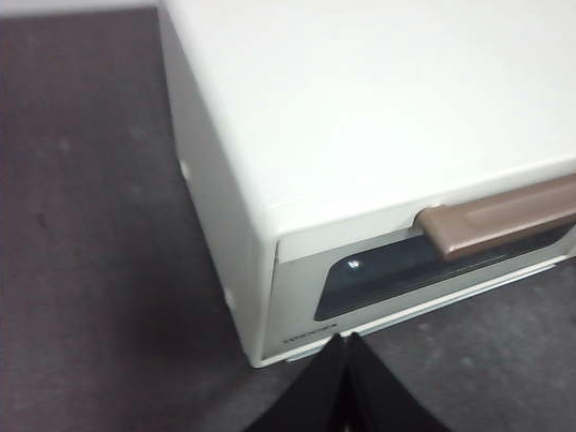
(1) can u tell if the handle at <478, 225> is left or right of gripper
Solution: right
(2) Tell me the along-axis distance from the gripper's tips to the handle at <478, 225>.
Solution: 4.7 inches
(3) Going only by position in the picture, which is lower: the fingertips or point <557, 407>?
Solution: point <557, 407>
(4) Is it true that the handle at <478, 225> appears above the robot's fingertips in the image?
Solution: yes
